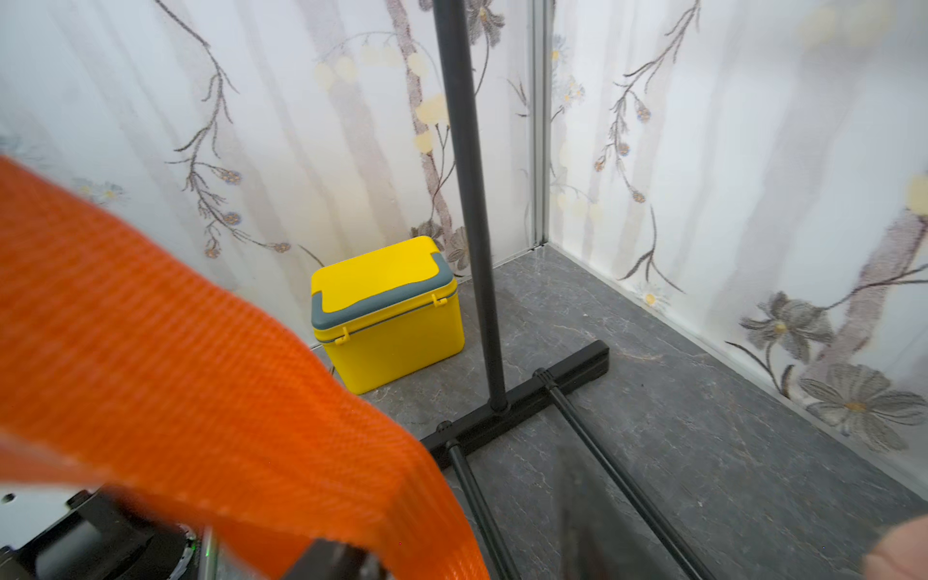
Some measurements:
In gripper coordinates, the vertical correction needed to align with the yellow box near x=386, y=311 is 16.1 cm down.
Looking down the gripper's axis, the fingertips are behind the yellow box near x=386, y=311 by 34.2 cm.
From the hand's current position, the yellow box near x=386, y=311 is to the left.
